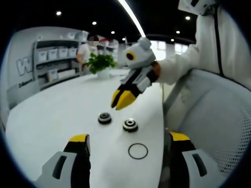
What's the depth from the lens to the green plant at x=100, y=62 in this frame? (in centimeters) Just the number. 79
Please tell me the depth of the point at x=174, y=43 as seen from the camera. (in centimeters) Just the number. 383
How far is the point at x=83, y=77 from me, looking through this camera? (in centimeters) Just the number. 108
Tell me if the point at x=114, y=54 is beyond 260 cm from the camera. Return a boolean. true
